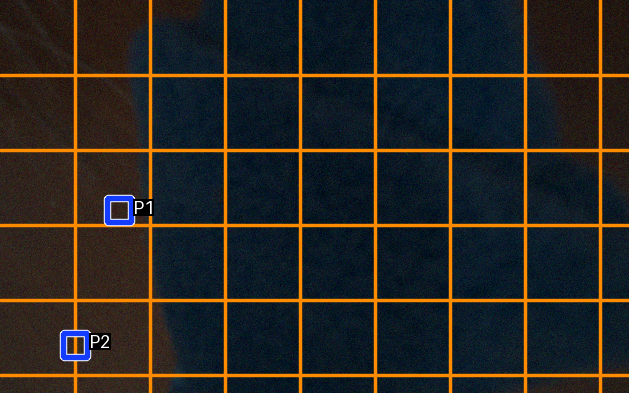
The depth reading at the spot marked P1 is 10.1 cm.
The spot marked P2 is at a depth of 14.5 cm.
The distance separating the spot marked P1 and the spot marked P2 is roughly 11.6 cm.
